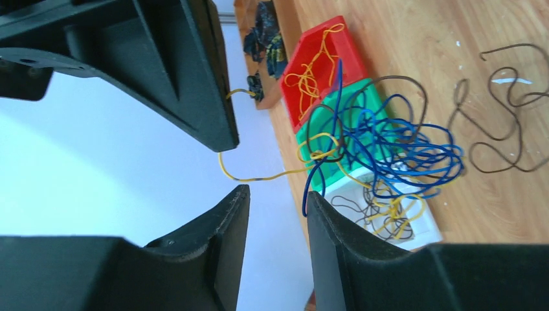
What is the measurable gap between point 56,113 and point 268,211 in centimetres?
58.2

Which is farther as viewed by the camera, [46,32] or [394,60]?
[394,60]

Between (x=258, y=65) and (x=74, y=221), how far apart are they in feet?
1.879

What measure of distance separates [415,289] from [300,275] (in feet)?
2.491

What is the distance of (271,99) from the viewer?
2.475ft

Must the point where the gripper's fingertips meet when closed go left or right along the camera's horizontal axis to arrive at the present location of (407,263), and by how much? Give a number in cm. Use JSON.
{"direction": "right", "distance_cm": 1.9}

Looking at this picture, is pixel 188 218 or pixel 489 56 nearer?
pixel 489 56

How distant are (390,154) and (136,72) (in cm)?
33.1

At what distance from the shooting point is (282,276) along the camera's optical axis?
722 millimetres

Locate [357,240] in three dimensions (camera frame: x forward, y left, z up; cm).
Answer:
(8.0, -2.2, -2.3)

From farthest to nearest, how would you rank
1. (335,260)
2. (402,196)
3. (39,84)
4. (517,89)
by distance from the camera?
1. (402,196)
2. (517,89)
3. (39,84)
4. (335,260)

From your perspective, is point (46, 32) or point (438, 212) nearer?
point (46, 32)

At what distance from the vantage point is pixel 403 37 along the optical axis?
37.6 centimetres

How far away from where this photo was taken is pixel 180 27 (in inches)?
5.22

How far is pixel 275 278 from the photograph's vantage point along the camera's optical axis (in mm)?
715

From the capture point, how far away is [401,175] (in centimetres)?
36.8

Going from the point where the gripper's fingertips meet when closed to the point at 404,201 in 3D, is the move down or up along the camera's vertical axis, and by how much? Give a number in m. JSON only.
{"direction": "down", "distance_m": 0.038}

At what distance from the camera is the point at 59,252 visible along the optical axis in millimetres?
33

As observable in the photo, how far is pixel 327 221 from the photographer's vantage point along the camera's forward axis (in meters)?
0.096

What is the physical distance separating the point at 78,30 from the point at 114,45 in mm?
16

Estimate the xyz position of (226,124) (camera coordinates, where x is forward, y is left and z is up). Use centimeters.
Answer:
(13.7, 2.6, 1.6)

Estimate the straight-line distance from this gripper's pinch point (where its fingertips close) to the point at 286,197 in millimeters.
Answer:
654

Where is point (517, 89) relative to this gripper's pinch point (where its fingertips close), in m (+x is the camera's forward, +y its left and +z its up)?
(0.119, -0.232, 0.085)

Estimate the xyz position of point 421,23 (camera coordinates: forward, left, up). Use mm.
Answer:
(350, -179, 170)

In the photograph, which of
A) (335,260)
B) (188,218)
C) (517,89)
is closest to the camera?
(335,260)

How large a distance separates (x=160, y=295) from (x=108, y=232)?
709 mm

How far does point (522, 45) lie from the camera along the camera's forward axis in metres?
0.259
